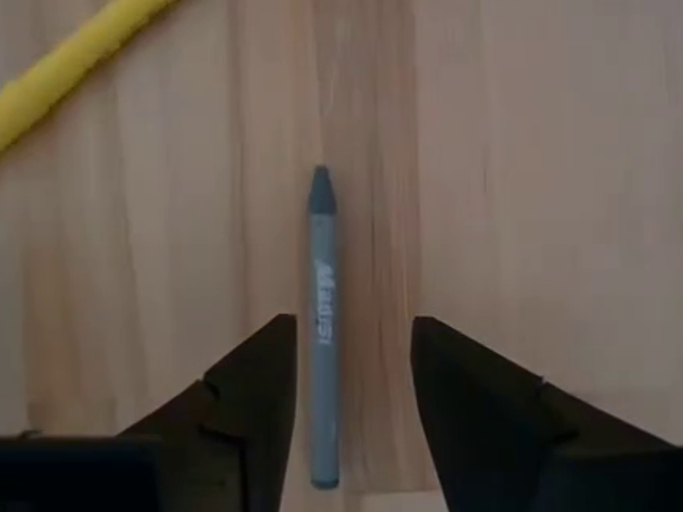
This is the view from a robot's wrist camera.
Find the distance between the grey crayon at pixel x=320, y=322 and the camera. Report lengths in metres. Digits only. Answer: 0.143
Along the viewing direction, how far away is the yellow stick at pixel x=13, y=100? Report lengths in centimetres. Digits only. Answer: 13.6
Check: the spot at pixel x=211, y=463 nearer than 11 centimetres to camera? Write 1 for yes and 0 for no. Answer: 1
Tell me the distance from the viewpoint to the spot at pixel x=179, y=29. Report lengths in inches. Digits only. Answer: 5.6
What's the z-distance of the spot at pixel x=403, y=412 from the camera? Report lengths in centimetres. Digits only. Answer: 14.5
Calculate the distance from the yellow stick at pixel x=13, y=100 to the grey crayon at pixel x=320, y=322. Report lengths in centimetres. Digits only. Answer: 10.4
